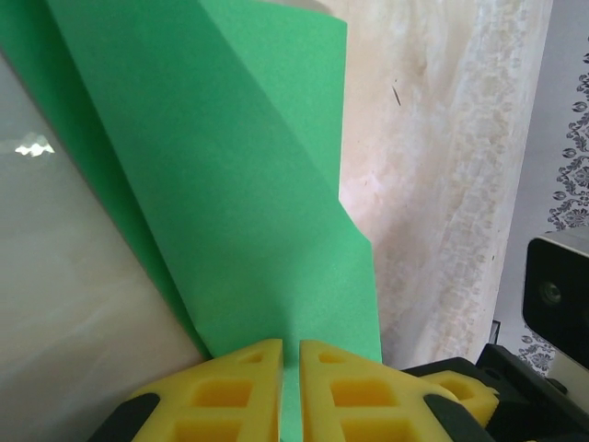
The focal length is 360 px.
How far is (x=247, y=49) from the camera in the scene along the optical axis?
70mm

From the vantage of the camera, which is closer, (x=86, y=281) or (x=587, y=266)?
(x=86, y=281)

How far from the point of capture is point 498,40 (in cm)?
23.7

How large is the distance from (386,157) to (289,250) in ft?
0.224

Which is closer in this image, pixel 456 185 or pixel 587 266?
pixel 587 266

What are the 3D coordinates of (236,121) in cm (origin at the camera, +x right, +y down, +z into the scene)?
(-1.0, -2.0, 6.9)

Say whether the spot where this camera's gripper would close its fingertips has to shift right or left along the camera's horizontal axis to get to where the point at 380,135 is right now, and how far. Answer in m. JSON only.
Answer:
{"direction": "right", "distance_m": 0.032}

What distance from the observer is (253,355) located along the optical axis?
0.265ft

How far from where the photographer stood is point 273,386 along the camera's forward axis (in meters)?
0.068

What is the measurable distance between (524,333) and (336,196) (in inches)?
24.11

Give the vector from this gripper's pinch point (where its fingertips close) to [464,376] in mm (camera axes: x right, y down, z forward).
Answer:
(63, 21, 36)

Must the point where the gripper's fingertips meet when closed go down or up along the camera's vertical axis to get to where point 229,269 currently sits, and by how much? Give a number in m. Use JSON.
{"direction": "up", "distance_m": 0.025}

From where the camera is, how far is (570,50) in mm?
459

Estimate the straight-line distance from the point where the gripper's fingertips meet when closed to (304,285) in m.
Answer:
0.018

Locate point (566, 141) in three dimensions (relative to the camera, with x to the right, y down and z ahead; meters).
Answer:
(0.378, -0.113, 0.487)

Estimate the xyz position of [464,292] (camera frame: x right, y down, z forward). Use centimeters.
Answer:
(15.0, 5.8, 30.7)

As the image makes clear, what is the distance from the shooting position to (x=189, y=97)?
2.40 inches

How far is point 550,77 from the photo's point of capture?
0.474m

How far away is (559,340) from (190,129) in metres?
0.142

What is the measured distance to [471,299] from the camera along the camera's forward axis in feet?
1.130

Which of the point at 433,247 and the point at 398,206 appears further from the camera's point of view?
the point at 433,247

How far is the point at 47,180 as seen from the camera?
0.050 metres

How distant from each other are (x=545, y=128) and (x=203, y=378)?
1.910ft

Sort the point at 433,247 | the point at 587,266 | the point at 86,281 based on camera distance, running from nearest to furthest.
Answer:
1. the point at 86,281
2. the point at 587,266
3. the point at 433,247

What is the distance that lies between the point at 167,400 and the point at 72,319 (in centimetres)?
2.1

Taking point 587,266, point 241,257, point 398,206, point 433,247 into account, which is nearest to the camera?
point 241,257

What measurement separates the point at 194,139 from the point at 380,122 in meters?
0.082
